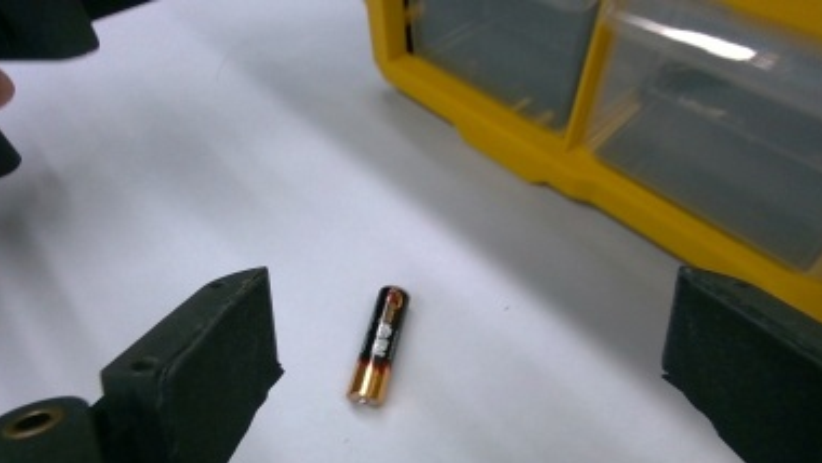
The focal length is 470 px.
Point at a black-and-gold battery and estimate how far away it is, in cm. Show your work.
Location: (381, 340)
Endpoints: (363, 403), (398, 289)
Size in pixels = sqrt((398 - 363)^2 + (403 - 289)^2) = 119 px
Actual size: about 4.8 cm
Depth = focal length * actual size / size in pixels = 470 * 4.8 / 119 = 19.0 cm
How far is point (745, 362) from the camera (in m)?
0.077
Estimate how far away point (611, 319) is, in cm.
20.0
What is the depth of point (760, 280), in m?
0.184
